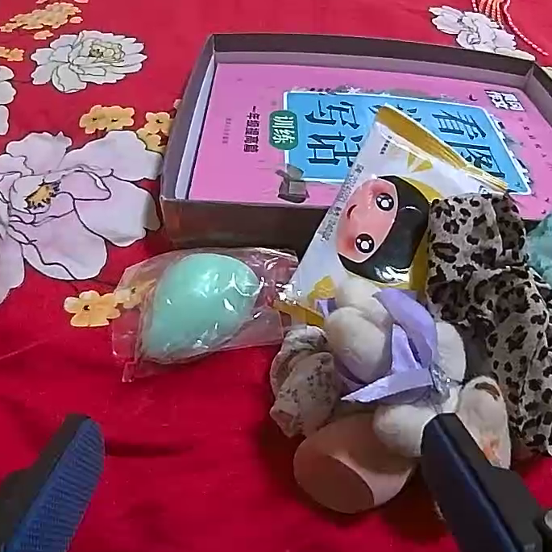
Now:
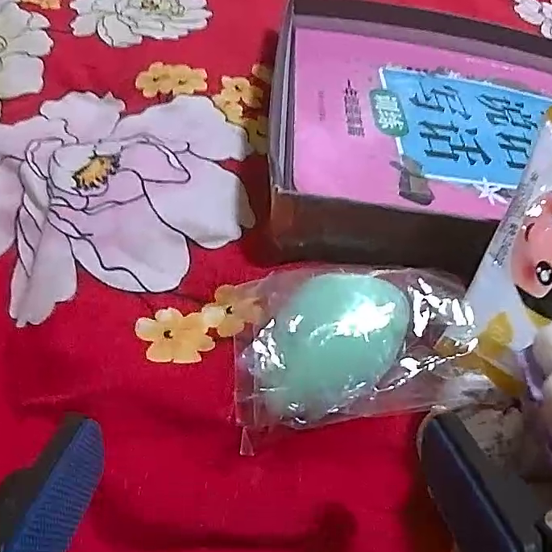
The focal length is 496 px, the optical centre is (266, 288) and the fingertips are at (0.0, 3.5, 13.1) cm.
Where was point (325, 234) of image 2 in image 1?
[209, 230]
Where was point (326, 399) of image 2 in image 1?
[186, 346]
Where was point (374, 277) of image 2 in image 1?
[225, 256]
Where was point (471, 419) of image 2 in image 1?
[307, 359]
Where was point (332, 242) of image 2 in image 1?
[214, 236]
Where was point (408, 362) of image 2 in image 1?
[254, 318]
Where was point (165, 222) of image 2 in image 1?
[89, 229]
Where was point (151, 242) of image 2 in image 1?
[78, 244]
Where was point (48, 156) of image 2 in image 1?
[9, 185]
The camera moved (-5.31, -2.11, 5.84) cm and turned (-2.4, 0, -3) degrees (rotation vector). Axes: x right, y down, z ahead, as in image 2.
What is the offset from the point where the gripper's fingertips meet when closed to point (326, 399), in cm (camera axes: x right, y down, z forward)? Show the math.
Same point in image 1: (186, 346)
Lens distortion: small
Without the rotation = (186, 346) rotated by (2.4, 0, 3) degrees = (184, 321)
Disparity in x = 184 − 326 = -142 px
Pixels from centre = 184 − 266 = -82 px
Depth = (focal length × move right − pixels from centre × move ahead) ÷ disparity = (496 × (-5.31) − (-82) × 5.84) ÷ (-142) = (-2633.76 − (-478.88)) ÷ (-142) = -2154.88 ÷ (-142) = 15.2 cm
Right of the camera = (x − centre x) × depth ÷ focal length = (326 − 266) × 15.2 ÷ 496 = 1.8 cm
Down from the camera = (y − centre y) × depth ÷ focal length = (399 − 288) × 15.2 ÷ 496 = 3.4 cm
Offset = (right, down, depth) − fingertips = (1.8, 3.4, 15.2) − (0.0, 3.5, 13.1) = (1.8, -0.1, 2.1) cm
Between the fingers? no
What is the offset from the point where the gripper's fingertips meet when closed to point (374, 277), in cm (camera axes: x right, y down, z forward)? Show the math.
Same point in image 1: (225, 256)
Lens distortion: small
Without the rotation = (225, 256) rotated by (2.4, 0, 3) degrees = (227, 233)
Disparity in x = 227 − 374 = -147 px
Pixels from centre = 227 − 266 = -39 px
Depth = (focal length × move right − pixels from centre × move ahead) ÷ disparity = (496 × (-5.31) − (-39) × 5.84) ÷ (-147) = (-2633.76 − (-227.76)) ÷ (-147) = -2406 ÷ (-147) = 16.4 cm
Right of the camera = (x − centre x) × depth ÷ focal length = (374 − 266) × 16.4 ÷ 496 = 3.6 cm
Down from the camera = (y − centre y) × depth ÷ focal length = (277 − 288) × 16.4 ÷ 496 = -0.4 cm
Offset = (right, down, depth) − fingertips = (3.6, -0.4, 16.4) − (0.0, 3.5, 13.1) = (3.6, -3.9, 3.3) cm
Between the fingers? no
